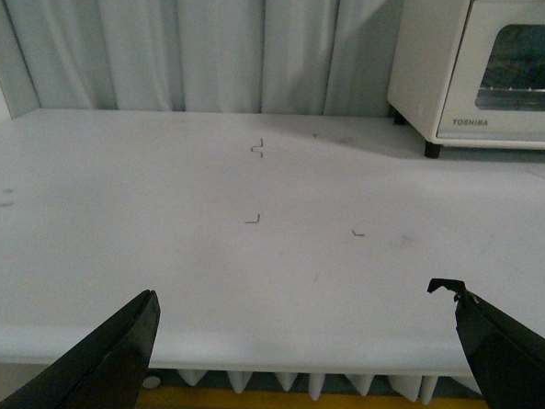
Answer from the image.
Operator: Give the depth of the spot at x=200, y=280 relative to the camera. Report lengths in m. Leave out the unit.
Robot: 0.297
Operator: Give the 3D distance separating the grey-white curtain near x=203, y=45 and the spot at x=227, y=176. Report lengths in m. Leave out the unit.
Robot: 0.270
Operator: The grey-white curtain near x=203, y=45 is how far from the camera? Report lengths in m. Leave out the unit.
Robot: 0.609
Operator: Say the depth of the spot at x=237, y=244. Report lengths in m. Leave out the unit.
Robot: 0.340
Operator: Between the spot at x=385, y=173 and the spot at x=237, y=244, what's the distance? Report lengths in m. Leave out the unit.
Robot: 0.240
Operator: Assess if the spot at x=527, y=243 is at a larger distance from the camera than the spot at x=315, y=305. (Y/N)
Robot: Y
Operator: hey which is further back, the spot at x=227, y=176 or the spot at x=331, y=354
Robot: spot at x=227, y=176
